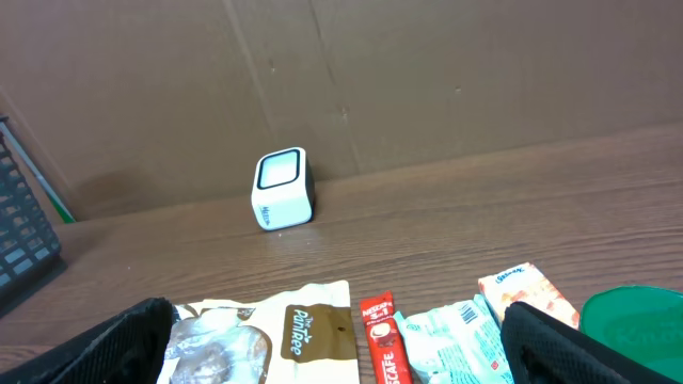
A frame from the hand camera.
In its own frame, the gripper should go toward the packet at (281, 339) by 5.2 centimeters to the left and 17.7 centimeters down.
Along where the gripper points, the separation between its tips and the packet at (281, 339) is 15.2 centimeters.
